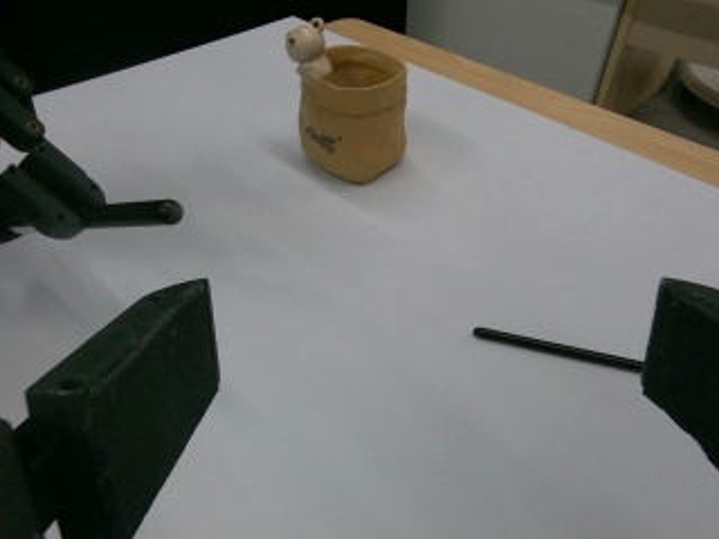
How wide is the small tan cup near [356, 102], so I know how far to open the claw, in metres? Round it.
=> 0.08 metres
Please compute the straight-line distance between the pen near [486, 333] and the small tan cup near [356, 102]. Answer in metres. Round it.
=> 0.17 metres
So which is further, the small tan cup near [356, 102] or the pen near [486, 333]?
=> the small tan cup
